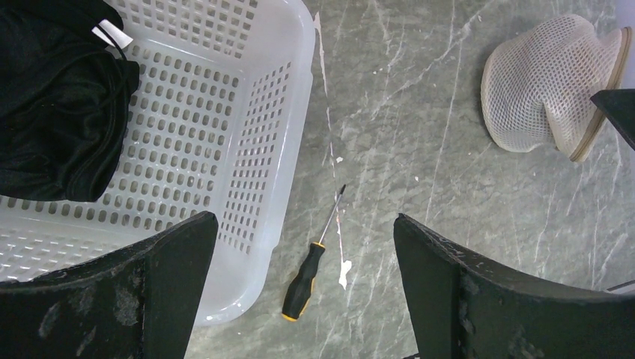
<question>How far the fingers are from the black garment near (69,86), in millimetres? Answer in JSON.</question>
<answer>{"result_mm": 238}</answer>
<question>How far the fingers are from the white basket near (221,51), in millimetres? Answer in JSON.</question>
<answer>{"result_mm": 239}</answer>
